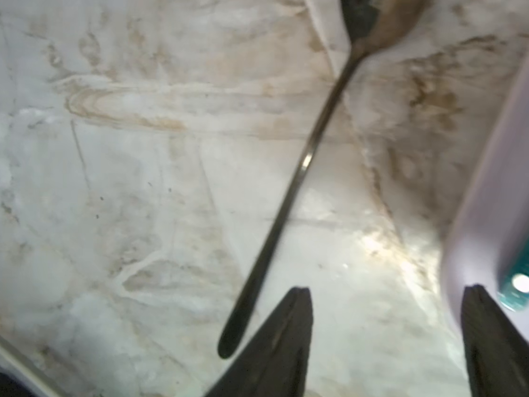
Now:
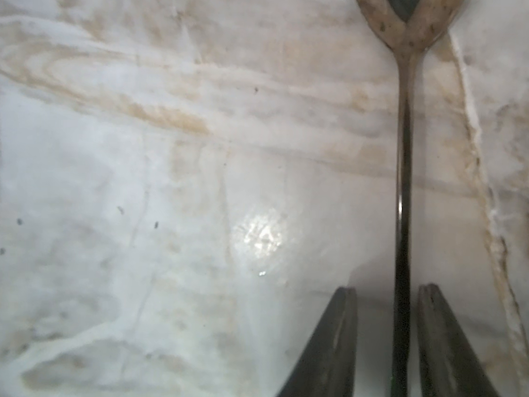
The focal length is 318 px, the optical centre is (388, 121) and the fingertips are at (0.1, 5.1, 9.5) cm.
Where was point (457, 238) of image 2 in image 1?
[344, 172]
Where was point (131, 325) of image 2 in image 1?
[169, 250]
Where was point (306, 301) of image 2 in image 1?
[259, 225]
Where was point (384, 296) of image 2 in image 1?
[305, 216]
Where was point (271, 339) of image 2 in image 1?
[244, 250]
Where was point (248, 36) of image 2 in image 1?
[195, 61]
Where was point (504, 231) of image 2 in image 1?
[374, 163]
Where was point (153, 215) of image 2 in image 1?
[167, 184]
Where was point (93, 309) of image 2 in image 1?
[148, 244]
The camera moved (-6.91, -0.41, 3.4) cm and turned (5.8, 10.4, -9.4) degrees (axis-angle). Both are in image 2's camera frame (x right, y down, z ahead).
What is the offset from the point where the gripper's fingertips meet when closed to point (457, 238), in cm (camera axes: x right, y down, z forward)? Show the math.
Match in image 1: (344, 172)
Lens distortion: small
With the camera's turn undone = (344, 172) rotated by (-5.8, -10.4, 9.4) degrees = (270, 195)
Shift in x = 270 - 457 = -187 px
Pixels from centre = 270 - 388 = -118 px
Depth = (focal length · move right - pixels from centre · move ahead) / shift = (318 · (-6.91) - (-118) · 3.4) / (-187) = (-2197.38 - (-401.2)) / (-187) = -1796.18 / (-187) = 9.6 cm
Right of the camera ≈ 2.1 cm
Down from the camera ≈ 3.3 cm
From the fingertips = (right, down, depth) - fingertips = (2.1, 3.3, 9.6) - (0.1, 5.1, 9.5) = (2.0, -1.8, 0.1) cm
Between the fingers? maybe
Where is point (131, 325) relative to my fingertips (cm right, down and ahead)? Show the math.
Match in image 1: (169, 250)
Lens distortion: small
With the camera's turn undone = (169, 250) rotated by (-5.8, -10.4, 9.4) degrees = (29, 264)
Shift in x = 29 - 131 = -102 px
Pixels from centre = 29 - 388 = -359 px
Depth = (focal length · move right - pixels from centre · move ahead) / shift = (318 · (-6.91) - (-359) · 3.4) / (-102) = (-2197.38 - (-1220.6)) / (-102) = -976.78 / (-102) = 9.6 cm
Right of the camera ≈ -7.8 cm
Down from the camera ≈ 5.8 cm
From the fingertips = (right, down, depth) - fingertips = (-7.8, 5.8, 9.6) - (0.1, 5.1, 9.5) = (-7.9, 0.7, 0.1) cm
Between the fingers? no
